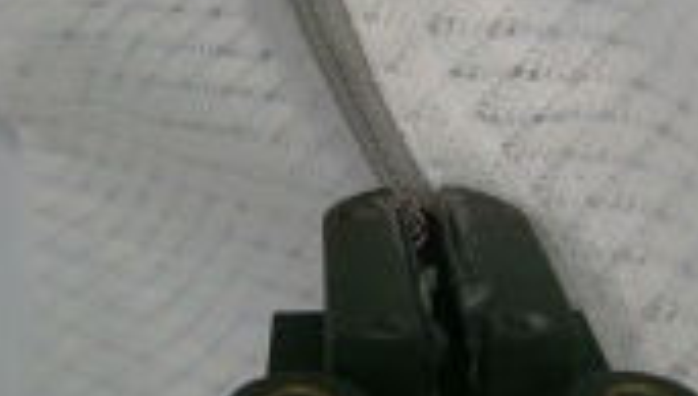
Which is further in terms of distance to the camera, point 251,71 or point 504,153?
point 251,71

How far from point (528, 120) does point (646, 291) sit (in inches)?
0.95

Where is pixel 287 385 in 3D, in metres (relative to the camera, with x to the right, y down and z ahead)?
(-0.005, 0.015, 0.073)

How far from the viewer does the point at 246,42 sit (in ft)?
0.414

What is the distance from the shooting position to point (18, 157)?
17.6cm

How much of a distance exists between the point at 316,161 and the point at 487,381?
0.177 ft

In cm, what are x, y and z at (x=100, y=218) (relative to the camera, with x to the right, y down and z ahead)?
(-4.5, 0.4, 16.1)

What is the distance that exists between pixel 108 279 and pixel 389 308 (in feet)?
0.287

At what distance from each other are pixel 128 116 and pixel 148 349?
39mm

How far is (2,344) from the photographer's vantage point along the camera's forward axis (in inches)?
6.22

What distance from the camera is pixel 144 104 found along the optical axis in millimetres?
144

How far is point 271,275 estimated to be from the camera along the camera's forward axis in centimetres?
13.3

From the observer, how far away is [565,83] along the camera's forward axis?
0.356ft

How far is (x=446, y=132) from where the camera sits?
10.3 centimetres

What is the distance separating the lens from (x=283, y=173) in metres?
0.129

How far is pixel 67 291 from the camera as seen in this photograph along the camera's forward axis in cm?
15.9

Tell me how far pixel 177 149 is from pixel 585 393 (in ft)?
0.291

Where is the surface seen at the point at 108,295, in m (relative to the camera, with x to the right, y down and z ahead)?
(-0.041, 0.017, 0.153)

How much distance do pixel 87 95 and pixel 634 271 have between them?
0.098m
